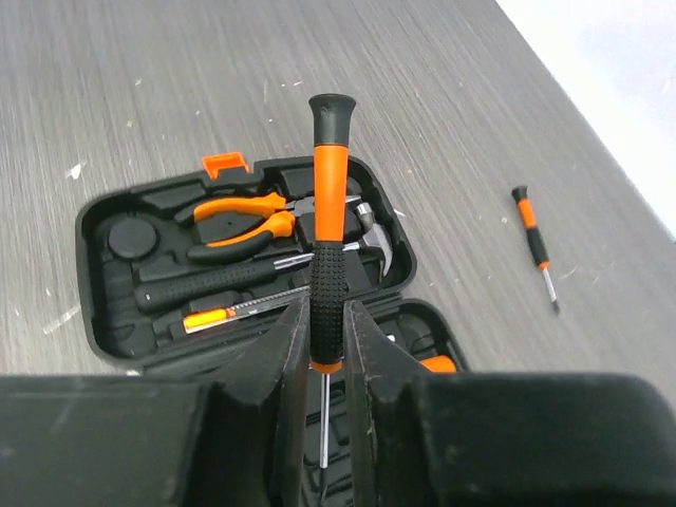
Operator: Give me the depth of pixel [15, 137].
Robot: 0.363 m
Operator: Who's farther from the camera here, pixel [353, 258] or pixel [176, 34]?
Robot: Pixel [176, 34]
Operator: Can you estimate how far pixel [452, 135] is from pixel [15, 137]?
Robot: 0.438 m
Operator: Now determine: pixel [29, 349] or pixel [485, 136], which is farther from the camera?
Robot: Pixel [485, 136]
